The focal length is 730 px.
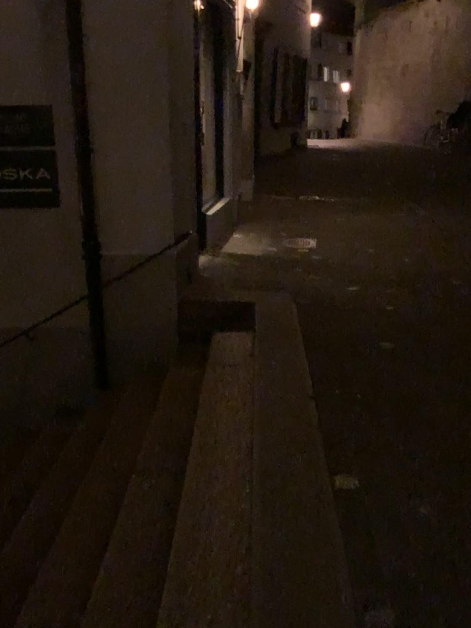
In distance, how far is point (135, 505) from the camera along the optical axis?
3.21m

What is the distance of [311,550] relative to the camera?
230 centimetres

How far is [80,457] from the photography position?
433 centimetres

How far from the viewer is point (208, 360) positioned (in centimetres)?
490

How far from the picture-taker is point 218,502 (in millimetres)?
2940

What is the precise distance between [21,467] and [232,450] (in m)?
2.03

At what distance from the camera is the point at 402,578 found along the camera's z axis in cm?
219

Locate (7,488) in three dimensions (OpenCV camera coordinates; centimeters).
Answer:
(-143, 110, 456)

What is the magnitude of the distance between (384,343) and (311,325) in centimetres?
52

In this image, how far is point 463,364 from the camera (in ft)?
13.4

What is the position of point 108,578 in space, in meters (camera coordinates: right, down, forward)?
(-0.49, 1.02, 2.79)

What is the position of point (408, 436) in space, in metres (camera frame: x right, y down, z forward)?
(0.75, 0.53, 3.16)

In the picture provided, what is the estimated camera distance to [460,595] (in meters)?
2.12

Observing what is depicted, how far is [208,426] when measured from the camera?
12.3ft
